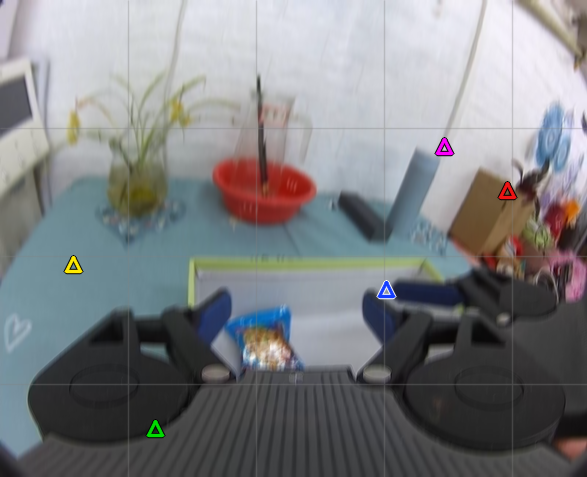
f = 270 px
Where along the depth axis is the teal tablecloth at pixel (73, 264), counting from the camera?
~27.4 centimeters.

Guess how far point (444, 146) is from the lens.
~65.8 centimeters.

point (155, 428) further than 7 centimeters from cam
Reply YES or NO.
NO.

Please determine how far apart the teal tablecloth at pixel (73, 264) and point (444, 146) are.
~85.1 centimeters.

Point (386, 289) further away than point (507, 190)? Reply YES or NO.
NO.

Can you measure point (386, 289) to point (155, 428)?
~33.3 centimeters.

